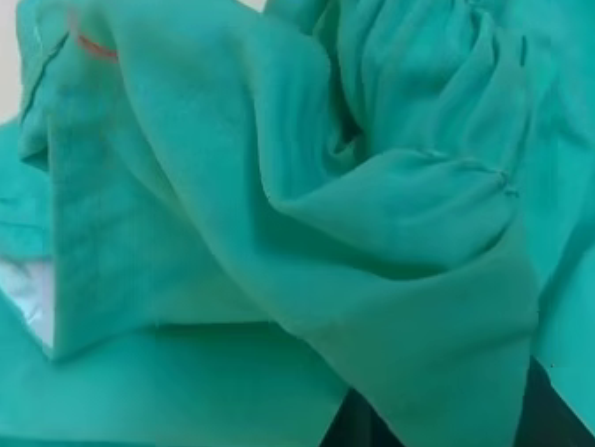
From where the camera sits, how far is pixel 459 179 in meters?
0.068

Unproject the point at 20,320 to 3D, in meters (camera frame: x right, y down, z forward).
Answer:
(-0.068, 0.025, 0.180)

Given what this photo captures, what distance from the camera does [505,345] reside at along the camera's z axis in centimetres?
6.0

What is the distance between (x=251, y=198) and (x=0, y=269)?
0.128 m

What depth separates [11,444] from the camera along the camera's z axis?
0.184 m

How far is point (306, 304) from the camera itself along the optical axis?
6.6cm

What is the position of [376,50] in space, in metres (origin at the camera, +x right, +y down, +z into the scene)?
(0.009, -0.020, 0.083)

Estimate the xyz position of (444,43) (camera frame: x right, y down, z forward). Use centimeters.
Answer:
(1.7, -2.1, 8.3)

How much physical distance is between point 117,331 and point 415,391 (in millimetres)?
115

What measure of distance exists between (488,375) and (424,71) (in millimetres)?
38

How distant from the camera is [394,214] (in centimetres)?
6.6

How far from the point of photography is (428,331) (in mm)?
60

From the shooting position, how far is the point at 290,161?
0.077 m

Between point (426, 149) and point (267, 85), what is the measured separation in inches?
0.76

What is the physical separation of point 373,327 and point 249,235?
0.019 metres

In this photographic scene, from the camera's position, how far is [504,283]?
0.198 ft

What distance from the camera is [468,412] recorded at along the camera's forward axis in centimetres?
6.0
